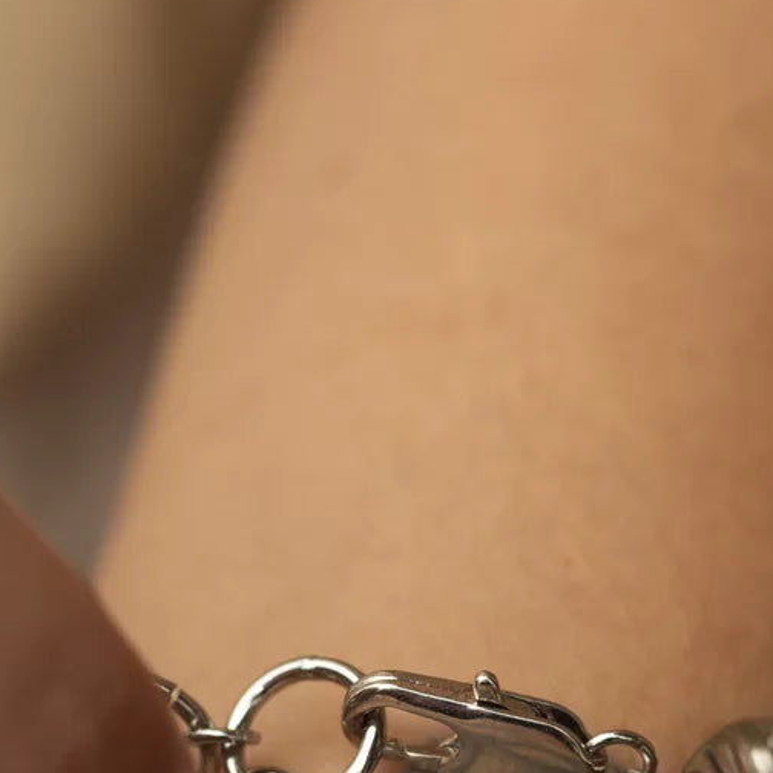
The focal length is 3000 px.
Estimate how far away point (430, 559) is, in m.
0.219
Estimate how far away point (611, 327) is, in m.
0.232
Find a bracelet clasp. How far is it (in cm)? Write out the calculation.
Position in the image: (483, 735)
Opposite edges: (348, 690), (603, 772)
Span in the image = √((603 - 348)² + (772 - 690)²) = 268 px
True span ≈ 1.8 cm
Depth = focal length · true span / span in the image = 3000 · 1.8 / 268 = 20.1 cm
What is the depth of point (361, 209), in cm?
24.4
